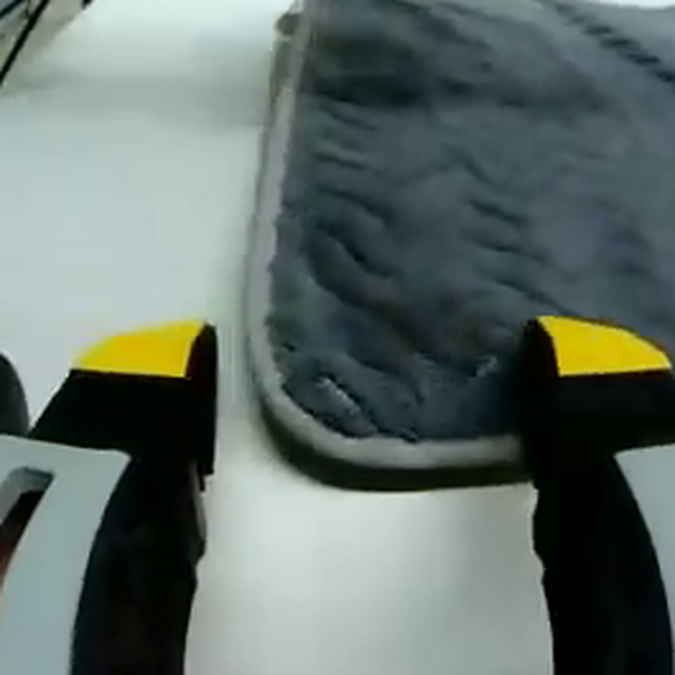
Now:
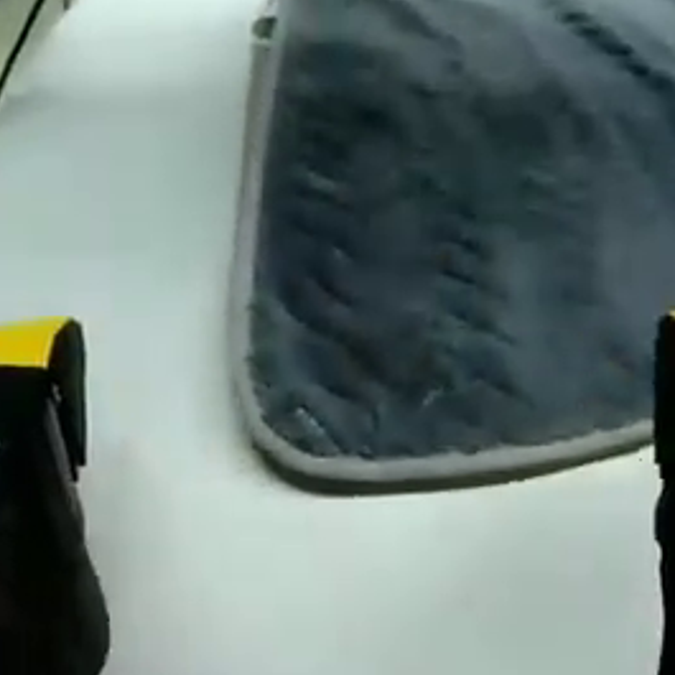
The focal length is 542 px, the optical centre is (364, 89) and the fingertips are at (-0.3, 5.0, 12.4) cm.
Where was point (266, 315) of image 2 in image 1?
[290, 280]
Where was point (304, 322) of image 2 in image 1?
[335, 292]
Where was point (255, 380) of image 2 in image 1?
[276, 344]
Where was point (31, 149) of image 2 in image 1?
[37, 120]
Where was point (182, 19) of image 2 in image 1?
[202, 16]
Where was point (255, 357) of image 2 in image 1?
[276, 319]
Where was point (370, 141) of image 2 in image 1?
[401, 122]
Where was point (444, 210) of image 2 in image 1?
[482, 186]
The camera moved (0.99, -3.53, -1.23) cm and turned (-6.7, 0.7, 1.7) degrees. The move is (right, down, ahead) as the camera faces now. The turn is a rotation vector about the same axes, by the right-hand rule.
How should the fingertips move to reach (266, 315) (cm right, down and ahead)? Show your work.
In image 1: (290, 280)
Lens distortion: too large to triangulate
Estimated depth ≈ 16.0 cm
Right of the camera ≈ -3.1 cm
Down from the camera ≈ 7.2 cm
From the fingertips = (right, down, depth) − fingertips = (-3.1, 7.2, 16.0) − (-0.3, 5.0, 12.4) = (-2.8, 2.2, 3.6) cm
Between the fingers? no
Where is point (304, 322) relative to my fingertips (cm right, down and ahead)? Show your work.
In image 1: (335, 292)
Lens distortion: too large to triangulate
Estimated depth ≈ 15.9 cm
Right of the camera ≈ -1.9 cm
Down from the camera ≈ 7.4 cm
From the fingertips = (right, down, depth) − fingertips = (-1.9, 7.4, 15.9) − (-0.3, 5.0, 12.4) = (-1.6, 2.4, 3.5) cm
Between the fingers? no
